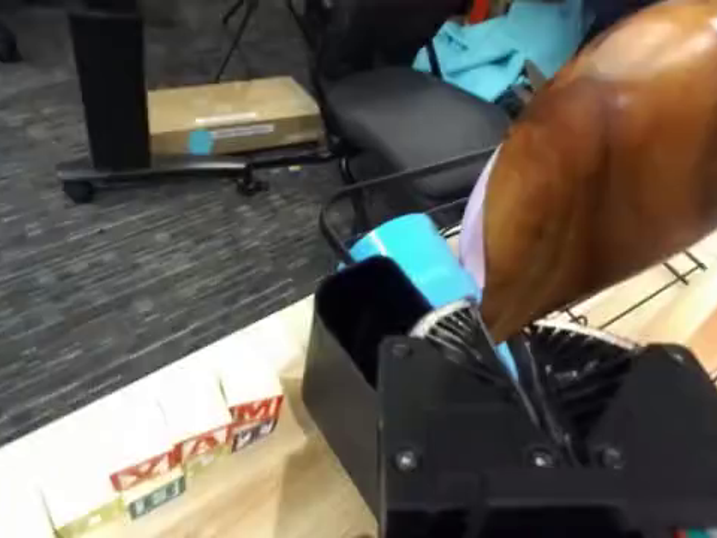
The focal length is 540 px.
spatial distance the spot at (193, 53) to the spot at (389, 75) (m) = 0.99
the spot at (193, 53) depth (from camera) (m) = 2.05
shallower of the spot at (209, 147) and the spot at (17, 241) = spot at (17, 241)
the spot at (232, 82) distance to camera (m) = 1.80
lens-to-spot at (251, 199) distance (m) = 1.67
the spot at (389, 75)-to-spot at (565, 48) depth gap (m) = 0.49
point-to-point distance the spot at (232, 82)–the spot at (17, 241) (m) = 0.81
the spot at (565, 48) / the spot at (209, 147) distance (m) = 1.26
